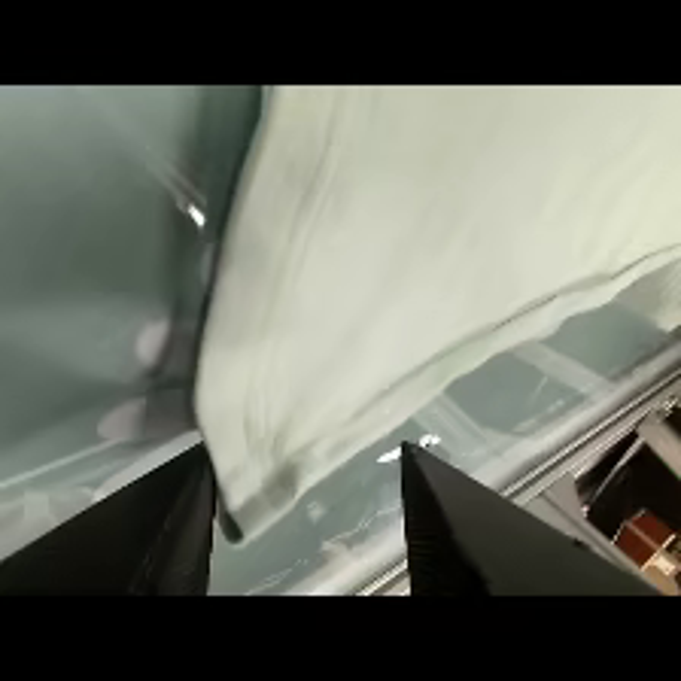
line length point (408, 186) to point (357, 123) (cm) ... 3
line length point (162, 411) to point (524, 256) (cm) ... 13
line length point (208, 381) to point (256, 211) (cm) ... 4
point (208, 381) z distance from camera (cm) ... 16
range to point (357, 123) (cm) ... 14
